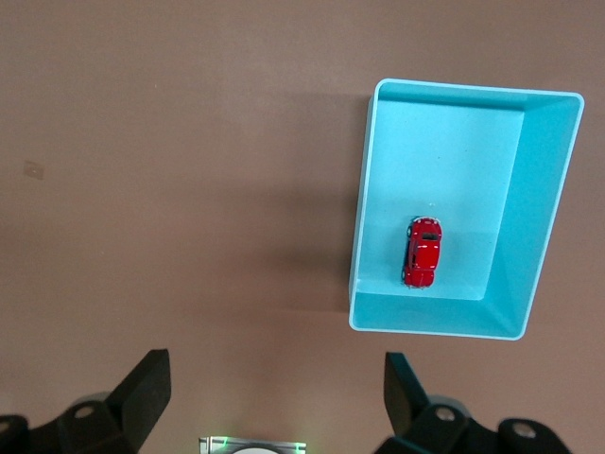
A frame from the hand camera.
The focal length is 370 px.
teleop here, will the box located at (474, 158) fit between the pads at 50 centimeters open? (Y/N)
Y.
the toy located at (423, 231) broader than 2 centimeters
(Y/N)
Y.
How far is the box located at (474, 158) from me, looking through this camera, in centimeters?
About 52.9 centimeters.
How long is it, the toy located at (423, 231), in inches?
About 4.3 inches.
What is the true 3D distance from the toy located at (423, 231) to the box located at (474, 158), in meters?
About 0.130 meters.
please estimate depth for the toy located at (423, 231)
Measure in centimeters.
About 52.5 centimeters.
